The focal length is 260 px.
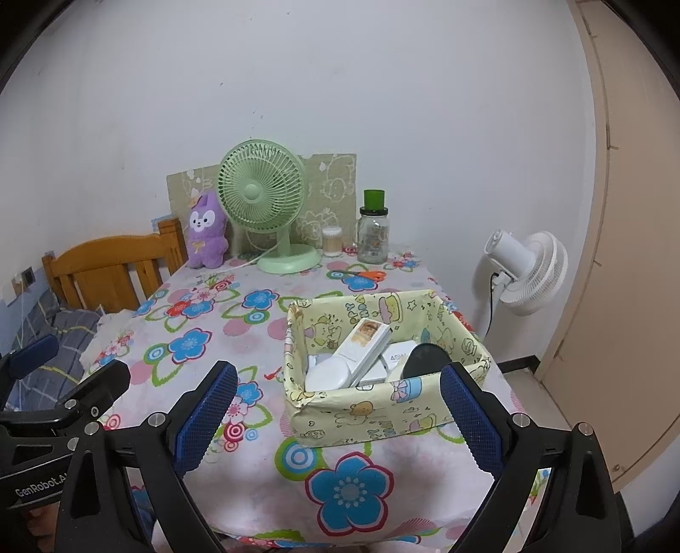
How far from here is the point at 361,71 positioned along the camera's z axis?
541mm

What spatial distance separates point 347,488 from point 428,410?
0.111 m

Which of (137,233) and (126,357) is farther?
(137,233)

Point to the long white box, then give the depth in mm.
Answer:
(366, 346), 299 mm

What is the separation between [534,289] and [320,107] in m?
0.780

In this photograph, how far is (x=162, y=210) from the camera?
0.694m

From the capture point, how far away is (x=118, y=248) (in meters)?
0.693

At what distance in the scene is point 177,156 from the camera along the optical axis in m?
0.618

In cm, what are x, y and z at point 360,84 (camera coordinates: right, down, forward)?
(6.3, -57.6, 56.3)

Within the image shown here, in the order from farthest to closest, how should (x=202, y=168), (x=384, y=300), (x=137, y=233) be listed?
1. (x=137, y=233)
2. (x=202, y=168)
3. (x=384, y=300)

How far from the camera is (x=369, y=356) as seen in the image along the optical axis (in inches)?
11.60

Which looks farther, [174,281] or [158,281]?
[158,281]

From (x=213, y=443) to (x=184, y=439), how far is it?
0.242 metres

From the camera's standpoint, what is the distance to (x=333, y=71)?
0.539 metres

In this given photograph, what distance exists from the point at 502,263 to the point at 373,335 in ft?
1.939

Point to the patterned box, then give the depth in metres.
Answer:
(373, 419), 0.217 metres

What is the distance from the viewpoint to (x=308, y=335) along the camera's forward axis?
343 mm

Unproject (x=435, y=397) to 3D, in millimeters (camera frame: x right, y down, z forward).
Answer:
(88, 96, 212)

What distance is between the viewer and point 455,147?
653 millimetres
